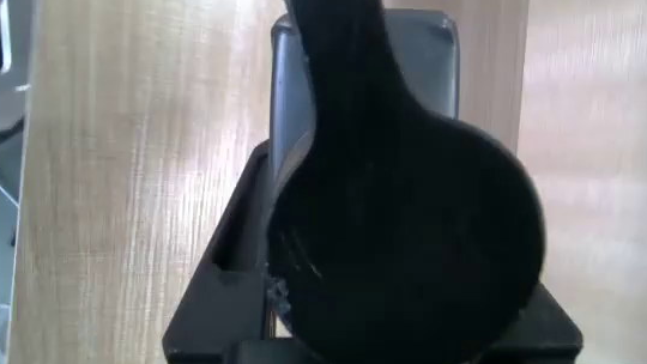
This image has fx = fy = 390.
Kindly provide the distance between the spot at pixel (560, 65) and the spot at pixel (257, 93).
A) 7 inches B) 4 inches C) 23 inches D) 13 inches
D
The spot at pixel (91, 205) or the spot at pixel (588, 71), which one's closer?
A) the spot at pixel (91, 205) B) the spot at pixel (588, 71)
A
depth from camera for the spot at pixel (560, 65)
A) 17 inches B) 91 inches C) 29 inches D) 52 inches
A
